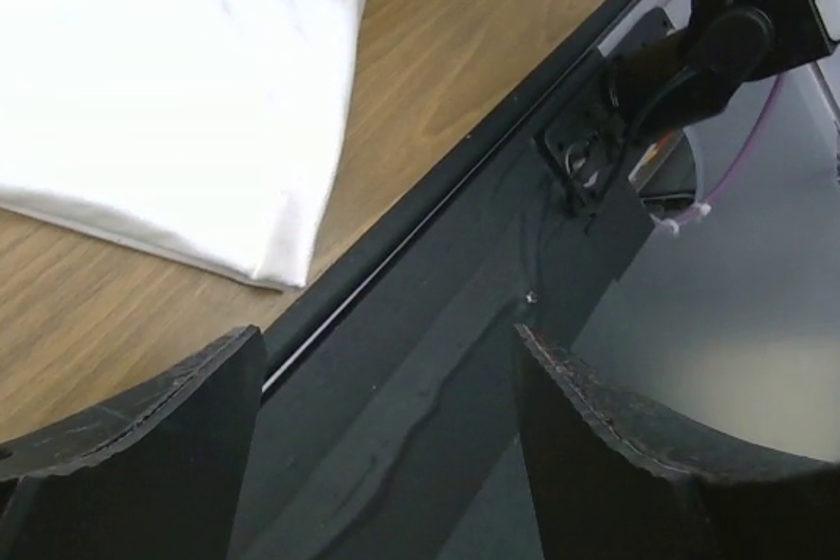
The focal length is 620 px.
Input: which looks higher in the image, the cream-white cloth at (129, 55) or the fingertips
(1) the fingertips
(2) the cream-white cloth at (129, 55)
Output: 2
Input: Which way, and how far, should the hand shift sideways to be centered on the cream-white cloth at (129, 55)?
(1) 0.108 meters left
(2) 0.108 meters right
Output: 1
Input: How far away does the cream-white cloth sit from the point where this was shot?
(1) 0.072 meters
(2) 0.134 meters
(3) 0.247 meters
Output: 3
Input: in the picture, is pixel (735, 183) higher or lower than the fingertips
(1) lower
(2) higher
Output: 2
